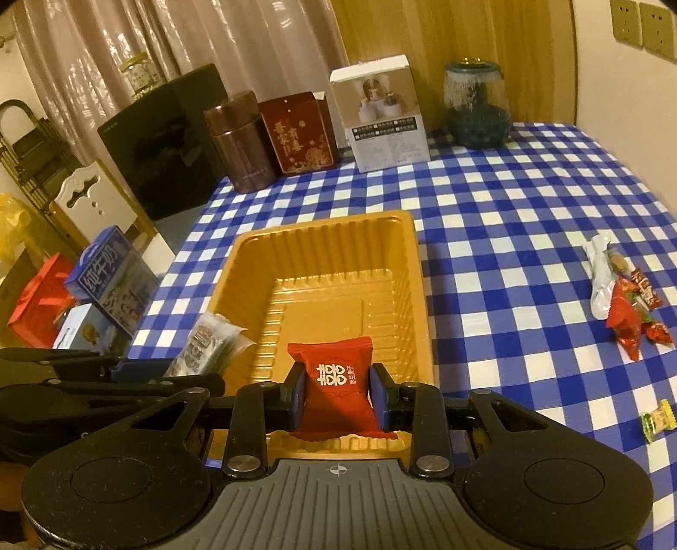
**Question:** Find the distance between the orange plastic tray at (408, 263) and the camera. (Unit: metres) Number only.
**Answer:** 0.294

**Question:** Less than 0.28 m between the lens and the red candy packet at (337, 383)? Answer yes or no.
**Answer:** Yes.

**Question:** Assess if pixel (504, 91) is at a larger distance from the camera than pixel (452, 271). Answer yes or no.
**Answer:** Yes.

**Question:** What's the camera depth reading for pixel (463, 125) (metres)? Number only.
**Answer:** 0.502

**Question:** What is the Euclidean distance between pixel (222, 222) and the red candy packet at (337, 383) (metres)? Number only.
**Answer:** 0.513

